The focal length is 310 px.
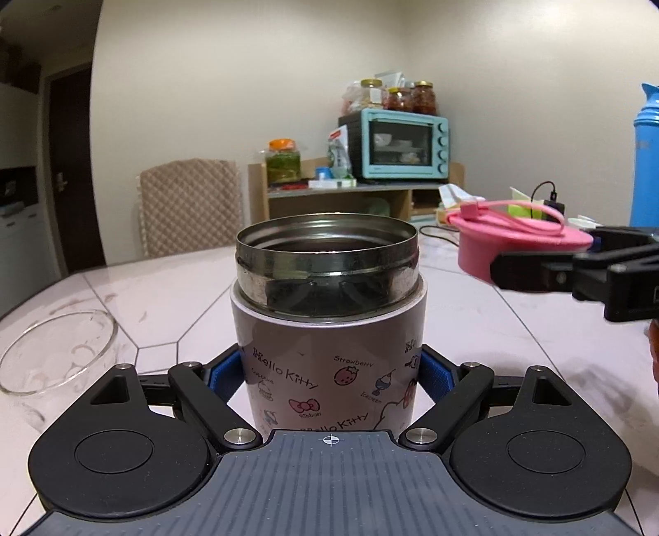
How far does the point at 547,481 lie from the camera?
3.8 centimetres

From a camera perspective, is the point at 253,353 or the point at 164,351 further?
the point at 164,351

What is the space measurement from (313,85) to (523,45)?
3.085ft

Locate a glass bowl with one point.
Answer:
(56, 351)

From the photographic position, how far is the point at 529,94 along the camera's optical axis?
0.805 metres

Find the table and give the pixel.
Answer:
(474, 330)

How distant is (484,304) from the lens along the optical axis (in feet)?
1.105

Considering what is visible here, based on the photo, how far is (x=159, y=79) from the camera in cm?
98.0

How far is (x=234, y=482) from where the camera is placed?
47mm

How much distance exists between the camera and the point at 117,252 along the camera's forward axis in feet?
3.726

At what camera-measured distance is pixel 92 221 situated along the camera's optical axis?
2087 mm

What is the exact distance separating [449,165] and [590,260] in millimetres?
1359

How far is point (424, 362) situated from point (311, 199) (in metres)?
1.265

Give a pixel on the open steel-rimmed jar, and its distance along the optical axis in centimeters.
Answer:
(328, 312), 9.1 centimeters

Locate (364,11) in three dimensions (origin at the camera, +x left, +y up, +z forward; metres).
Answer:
(-0.172, 1.362, 1.165)

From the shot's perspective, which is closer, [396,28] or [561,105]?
[561,105]

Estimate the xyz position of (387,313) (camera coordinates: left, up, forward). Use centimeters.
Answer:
(-1.8, -1.2, 9.6)

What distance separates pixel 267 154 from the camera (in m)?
1.180

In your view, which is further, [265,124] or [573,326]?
[265,124]

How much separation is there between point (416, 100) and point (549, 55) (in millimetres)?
645
